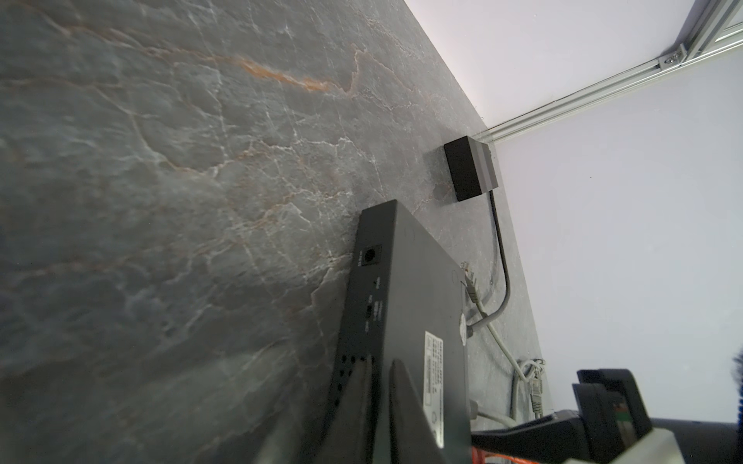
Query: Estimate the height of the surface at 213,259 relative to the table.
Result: 0 mm
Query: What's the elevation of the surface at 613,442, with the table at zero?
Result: 92 mm
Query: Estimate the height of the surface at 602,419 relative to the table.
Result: 89 mm
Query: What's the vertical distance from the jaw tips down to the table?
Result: 26 mm
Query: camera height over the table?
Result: 90 mm
